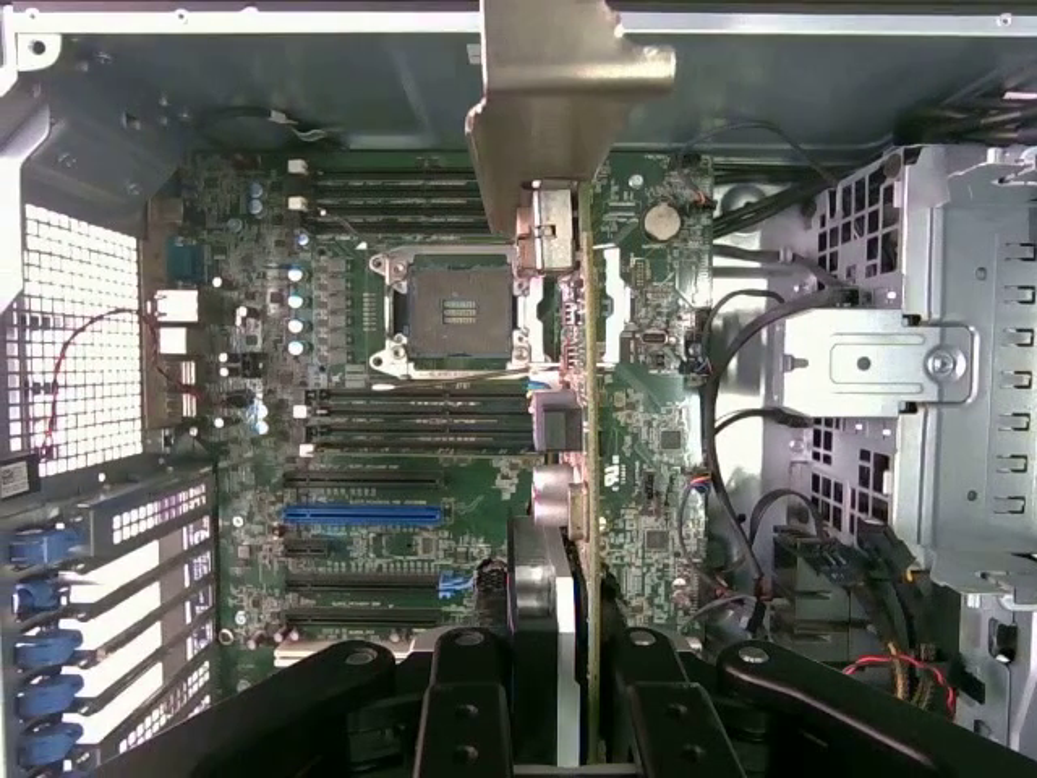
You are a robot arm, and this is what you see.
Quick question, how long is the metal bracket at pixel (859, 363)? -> 8.7 cm
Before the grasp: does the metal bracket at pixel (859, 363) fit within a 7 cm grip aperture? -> yes
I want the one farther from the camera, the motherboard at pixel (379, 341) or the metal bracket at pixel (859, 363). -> the motherboard
